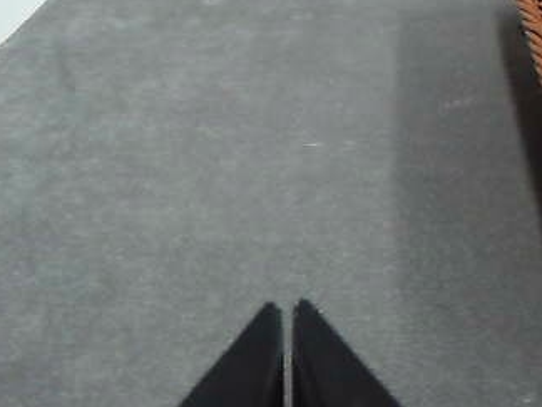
how far the spot at x=317, y=190 from the spot at x=280, y=188
Measure in millimeters. Just the number.
=> 17
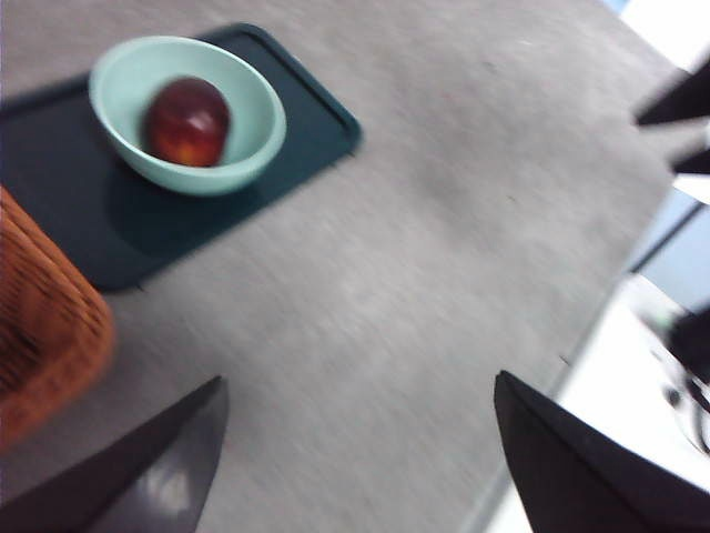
how far the spot at x=24, y=209 from the spot at x=350, y=340
Measure in millimeters. Just the number.
=> 230
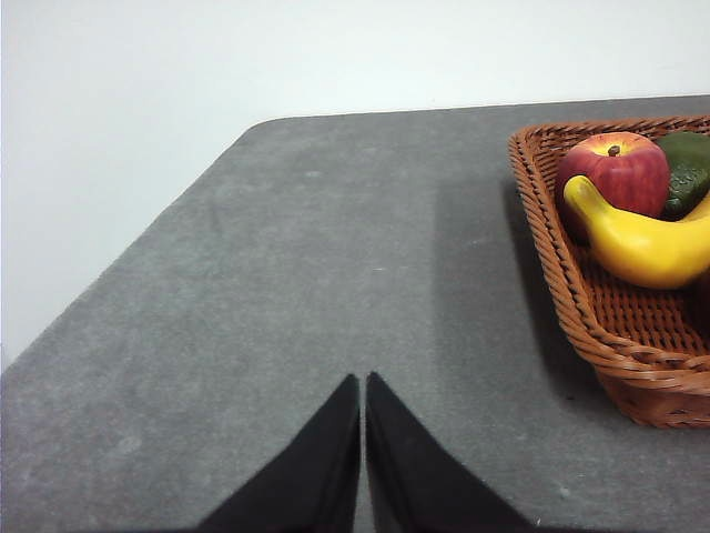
how far the spot at x=252, y=269 from the spot at x=501, y=279
Measure in millimeters. Just the number.
=> 189
